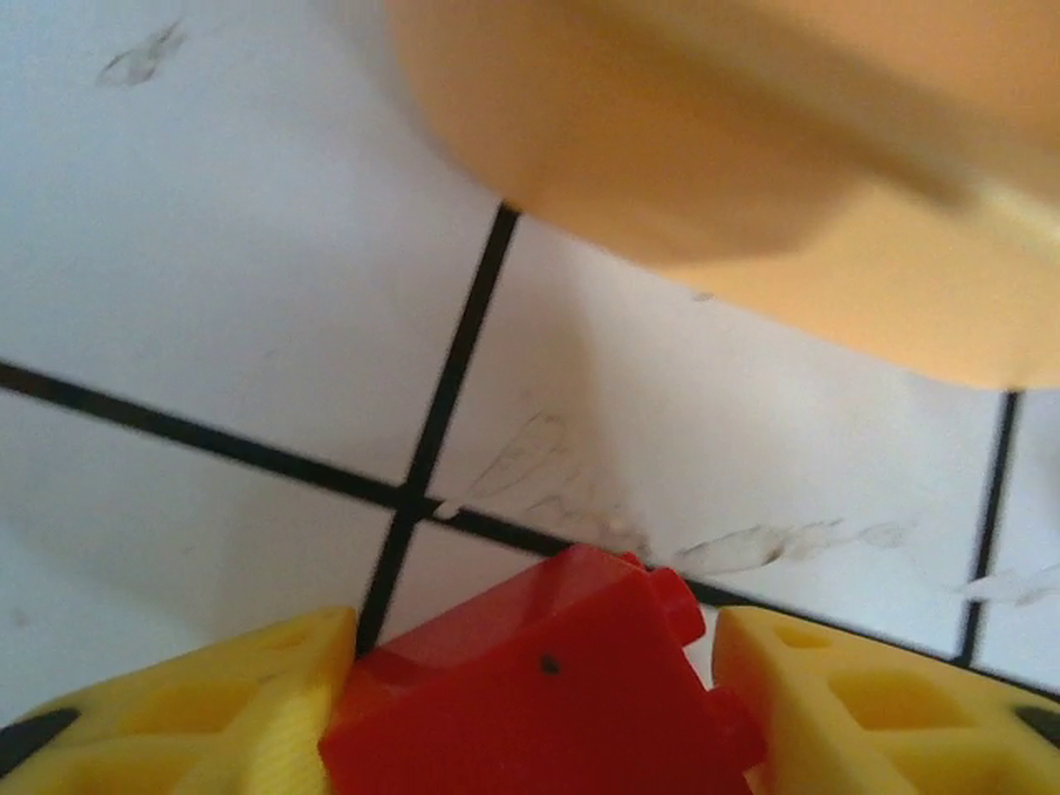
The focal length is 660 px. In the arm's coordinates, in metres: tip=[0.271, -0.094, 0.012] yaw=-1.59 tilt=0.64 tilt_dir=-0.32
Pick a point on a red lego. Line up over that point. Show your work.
Red lego: pixel (547, 698)
Where the gripper would land: (536, 639)
Error right in the picture ≈ -0.004 m
Error up in the picture ≈ -0.001 m
Picture right, in the arm's axes = (cos(yaw), sin(yaw)) = (cos(-1.59), sin(-1.59)) = (-0.019, -1.000)
Picture up, in the arm's axes = (-sin(yaw), cos(yaw)) = (1.000, -0.019)
Move = error right × picture right + error up × picture up = -0.004 × (-0.019, -1.000) + (-0.001) × (1.000, -0.019) = (-0.001, 0.004) m
Goal = tip + move = (0.271, -0.094) + (-0.001, 0.004) = (0.270, -0.090) m
Length of the move = √((-0.001)² + 0.004²) = 0.004 m
Lined up before moving (within 0.02 m)? 0.004 < 0.02, so yes
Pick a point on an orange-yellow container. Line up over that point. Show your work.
Orange-yellow container: pixel (746, 149)
Where the gripper would land: (536, 639)
Error right in the picture ≈ 0.007 m
Error up in the picture ≈ 0.049 m
Picture right, in the arm's axes = (cos(yaw), sin(yaw)) = (cos(-1.59), sin(-1.59)) = (-0.019, -1.000)
Picture up, in the arm's axes = (-sin(yaw), cos(yaw)) = (1.000, -0.019)
Move = error right × picture right + error up × picture up = 0.007 × (-0.019, -1.000) + 0.049 × (1.000, -0.019) = (0.049, -0.008) m
Goal = tip + move = (0.271, -0.094) + (0.049, -0.008) = (0.320, -0.102) m
Length of the move = √(0.049² + (-0.008)²) = 0.050 m
Lined up before moving (within 0.02 m)? 0.050 ≥ 0.02, so no
